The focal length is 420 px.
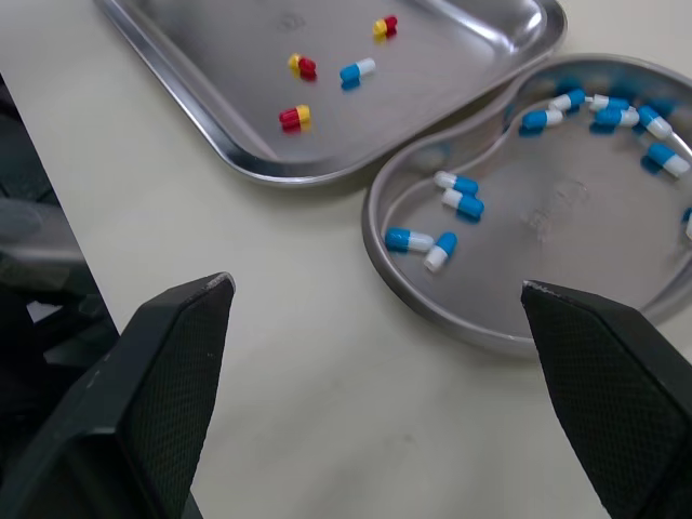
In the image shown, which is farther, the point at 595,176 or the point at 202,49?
the point at 202,49

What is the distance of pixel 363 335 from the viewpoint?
0.172 m

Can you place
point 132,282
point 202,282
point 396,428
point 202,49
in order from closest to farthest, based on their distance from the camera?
point 202,282, point 396,428, point 132,282, point 202,49

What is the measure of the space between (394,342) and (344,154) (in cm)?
8.7

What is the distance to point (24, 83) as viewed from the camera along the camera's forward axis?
0.280 meters

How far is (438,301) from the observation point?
173 mm

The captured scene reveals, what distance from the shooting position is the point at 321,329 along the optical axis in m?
0.175

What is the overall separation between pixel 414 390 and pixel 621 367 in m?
0.099

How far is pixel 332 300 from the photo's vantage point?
182 millimetres

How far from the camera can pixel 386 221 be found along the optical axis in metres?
0.189

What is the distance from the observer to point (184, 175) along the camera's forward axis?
0.746 feet

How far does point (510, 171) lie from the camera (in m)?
0.211

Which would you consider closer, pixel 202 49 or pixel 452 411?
pixel 452 411

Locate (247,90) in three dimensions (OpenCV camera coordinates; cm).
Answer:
(-6.2, -10.7, 25.9)

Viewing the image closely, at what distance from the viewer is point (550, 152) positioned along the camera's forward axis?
0.214 m

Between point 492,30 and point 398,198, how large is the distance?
0.159m

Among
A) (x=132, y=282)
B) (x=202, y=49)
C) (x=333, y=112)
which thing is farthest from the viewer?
(x=202, y=49)

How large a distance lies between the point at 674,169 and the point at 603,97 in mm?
51

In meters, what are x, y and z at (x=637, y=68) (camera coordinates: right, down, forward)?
(0.146, -0.098, 0.209)

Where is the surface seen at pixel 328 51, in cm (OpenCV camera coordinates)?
(-1.2, -13.9, 27.5)

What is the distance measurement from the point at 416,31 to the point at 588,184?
0.156m

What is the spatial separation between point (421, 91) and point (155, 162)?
159mm

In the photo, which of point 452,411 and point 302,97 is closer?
point 452,411
